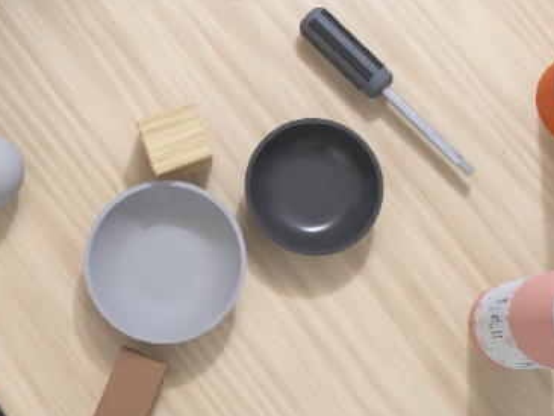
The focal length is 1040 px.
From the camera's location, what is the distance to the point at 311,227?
2.013 ft

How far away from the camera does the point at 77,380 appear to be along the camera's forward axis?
0.595 meters

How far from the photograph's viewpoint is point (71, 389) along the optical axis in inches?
23.39

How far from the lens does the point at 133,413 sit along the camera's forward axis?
579 millimetres

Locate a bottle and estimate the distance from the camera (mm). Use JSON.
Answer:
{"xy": [545, 321], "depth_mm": 505}

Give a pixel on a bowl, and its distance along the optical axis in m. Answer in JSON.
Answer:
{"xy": [314, 186], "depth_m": 0.618}

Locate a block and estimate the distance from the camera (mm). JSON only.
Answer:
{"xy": [174, 142], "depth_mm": 585}

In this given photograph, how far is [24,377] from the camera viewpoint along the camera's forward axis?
59.3cm

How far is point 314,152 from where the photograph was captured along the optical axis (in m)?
0.620
